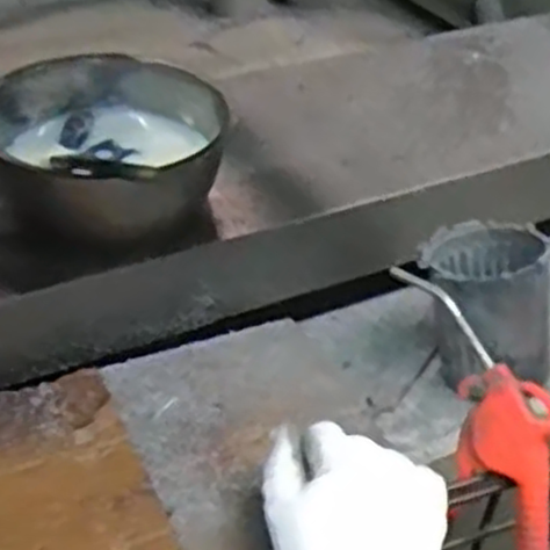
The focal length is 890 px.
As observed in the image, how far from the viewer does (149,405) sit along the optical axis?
0.605 m

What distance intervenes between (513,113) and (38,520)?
599 mm

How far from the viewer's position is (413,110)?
0.892 meters

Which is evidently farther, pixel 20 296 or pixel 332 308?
pixel 332 308

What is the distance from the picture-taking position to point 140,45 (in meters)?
1.202

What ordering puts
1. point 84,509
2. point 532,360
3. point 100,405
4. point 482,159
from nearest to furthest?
point 84,509, point 100,405, point 532,360, point 482,159

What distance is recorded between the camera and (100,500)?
0.537 m

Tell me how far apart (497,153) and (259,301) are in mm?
260

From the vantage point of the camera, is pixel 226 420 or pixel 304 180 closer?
pixel 226 420

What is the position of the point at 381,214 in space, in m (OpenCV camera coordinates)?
(0.090, -0.051, 0.767)

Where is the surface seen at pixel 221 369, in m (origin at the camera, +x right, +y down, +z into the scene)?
(-0.040, 0.069, 0.649)

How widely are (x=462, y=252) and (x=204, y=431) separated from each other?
0.281 meters

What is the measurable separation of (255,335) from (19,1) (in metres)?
0.327

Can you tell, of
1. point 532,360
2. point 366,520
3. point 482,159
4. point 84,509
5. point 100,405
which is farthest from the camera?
point 482,159

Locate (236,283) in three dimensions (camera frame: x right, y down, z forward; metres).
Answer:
(-0.032, 0.007, 0.724)

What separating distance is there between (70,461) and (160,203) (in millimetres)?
203

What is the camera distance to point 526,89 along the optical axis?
921mm

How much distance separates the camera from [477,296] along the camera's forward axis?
67.9 centimetres

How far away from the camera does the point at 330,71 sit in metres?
0.967

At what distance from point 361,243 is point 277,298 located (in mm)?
88

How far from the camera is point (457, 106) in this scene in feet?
2.941

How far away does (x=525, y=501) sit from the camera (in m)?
0.526

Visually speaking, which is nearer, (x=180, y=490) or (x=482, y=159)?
(x=180, y=490)
